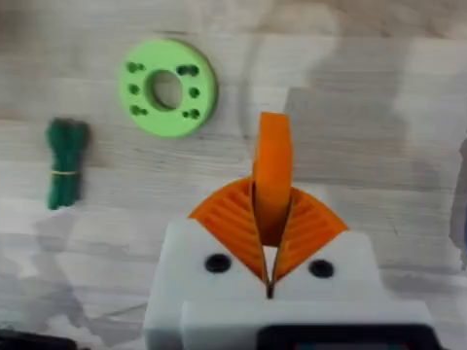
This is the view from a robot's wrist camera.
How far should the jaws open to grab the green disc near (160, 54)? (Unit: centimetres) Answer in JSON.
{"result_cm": 9.1}

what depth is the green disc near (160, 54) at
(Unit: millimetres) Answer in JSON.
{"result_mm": 314}

